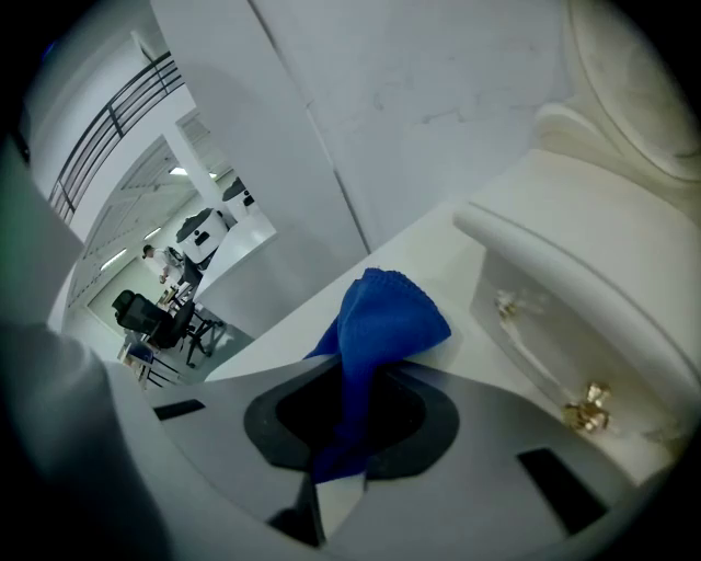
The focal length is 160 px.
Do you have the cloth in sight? yes
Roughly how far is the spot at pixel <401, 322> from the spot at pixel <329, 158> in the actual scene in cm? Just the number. 51.5
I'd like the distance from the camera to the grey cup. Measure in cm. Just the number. grey cup not found
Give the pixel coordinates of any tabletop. <287, 338>
